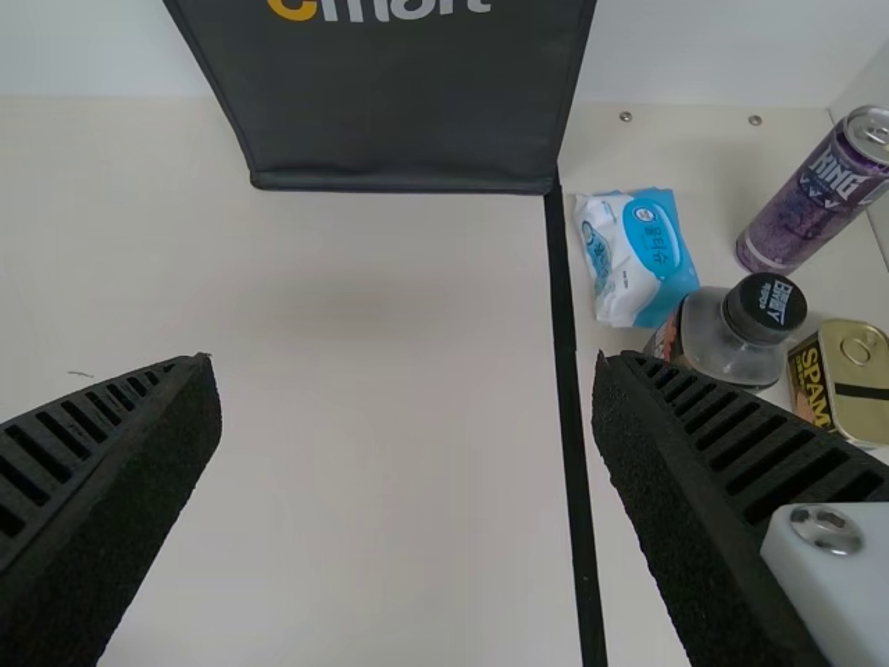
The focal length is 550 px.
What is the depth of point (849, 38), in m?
0.53
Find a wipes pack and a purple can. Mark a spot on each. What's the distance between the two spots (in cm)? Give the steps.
Wipes pack: pixel (639, 256), depth ≈ 45.2 cm
Purple can: pixel (820, 195), depth ≈ 40.8 cm
Difference in the image plane ≈ 12.9 cm
Depth difference = 45.2 − 40.8 = 4.4 cm
Straight-line distance = √(difference in the image plane² + depth difference²) = √(12.9² + 4.4²) = 13.6 cm
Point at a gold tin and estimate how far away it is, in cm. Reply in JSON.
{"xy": [841, 382], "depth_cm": 41.5}
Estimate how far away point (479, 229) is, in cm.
52.1
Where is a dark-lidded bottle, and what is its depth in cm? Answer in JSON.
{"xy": [729, 335], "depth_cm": 33.4}
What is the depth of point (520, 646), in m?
0.38
